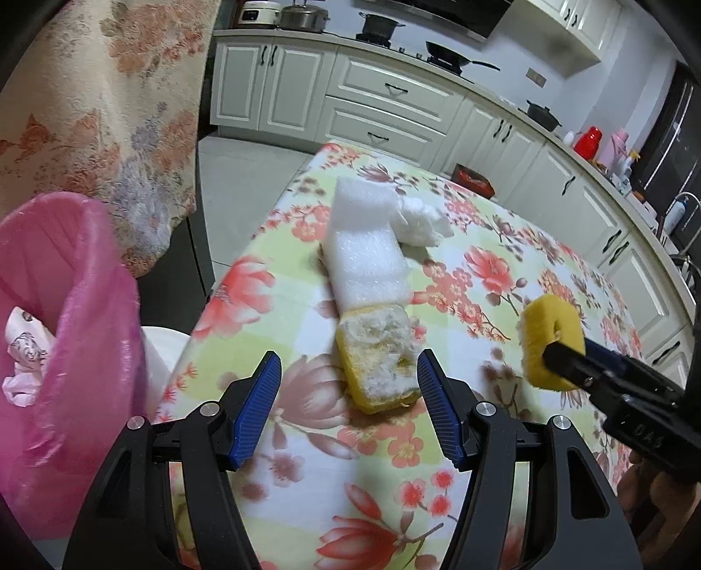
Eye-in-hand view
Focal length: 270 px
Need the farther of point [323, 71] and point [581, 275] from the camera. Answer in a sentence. Point [323, 71] lies farther out.
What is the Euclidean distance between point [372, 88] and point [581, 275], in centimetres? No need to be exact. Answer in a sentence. They're about 138 cm apart.
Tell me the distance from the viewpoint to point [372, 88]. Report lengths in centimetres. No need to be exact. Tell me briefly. Roughly 119 cm.
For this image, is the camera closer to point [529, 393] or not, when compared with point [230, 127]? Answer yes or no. yes
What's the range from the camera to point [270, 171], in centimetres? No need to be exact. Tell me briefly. Approximately 136 cm.
